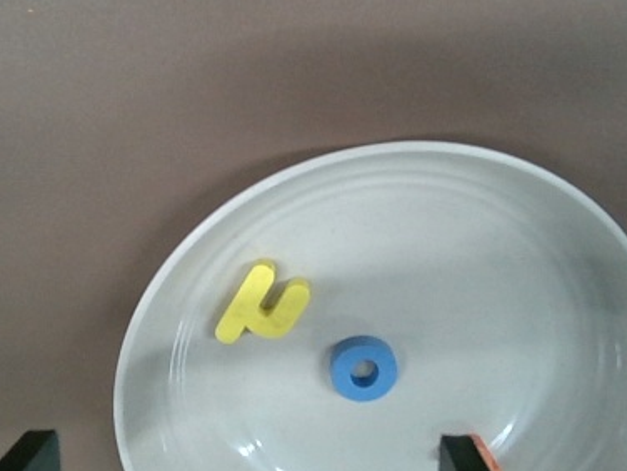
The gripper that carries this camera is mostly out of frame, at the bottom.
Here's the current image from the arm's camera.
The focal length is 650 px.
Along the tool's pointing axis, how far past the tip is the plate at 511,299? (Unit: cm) 8.0 centimeters.
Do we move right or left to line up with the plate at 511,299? Right.
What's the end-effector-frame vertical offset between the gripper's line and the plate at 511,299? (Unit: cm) Up 1.9 centimeters.
